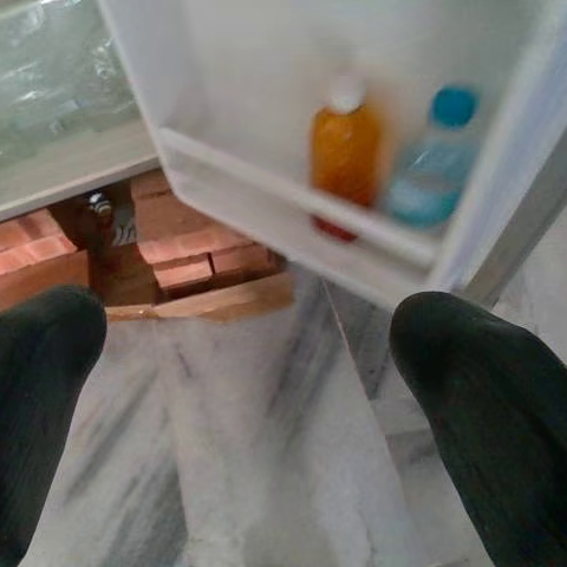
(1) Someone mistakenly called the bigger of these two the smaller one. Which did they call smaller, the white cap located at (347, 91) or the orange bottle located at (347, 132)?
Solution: The orange bottle
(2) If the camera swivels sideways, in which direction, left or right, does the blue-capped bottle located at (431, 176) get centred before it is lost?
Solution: Right
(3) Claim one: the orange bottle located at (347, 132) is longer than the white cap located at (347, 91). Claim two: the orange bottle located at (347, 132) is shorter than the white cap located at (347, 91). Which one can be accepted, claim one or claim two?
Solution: Claim one
